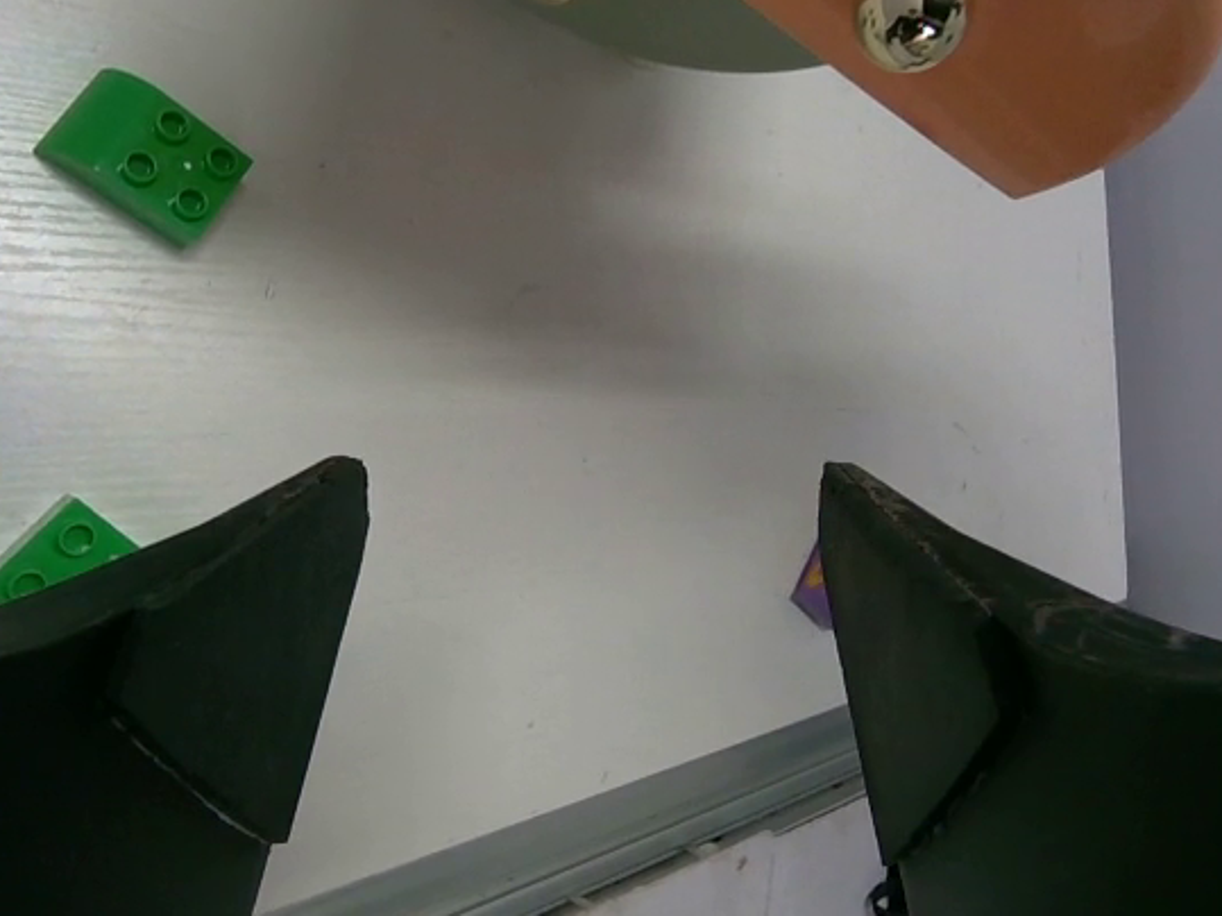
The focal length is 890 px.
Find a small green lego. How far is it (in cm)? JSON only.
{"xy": [134, 146], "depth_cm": 25.3}
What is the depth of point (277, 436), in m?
0.29
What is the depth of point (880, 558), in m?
0.11
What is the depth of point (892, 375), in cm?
50.7
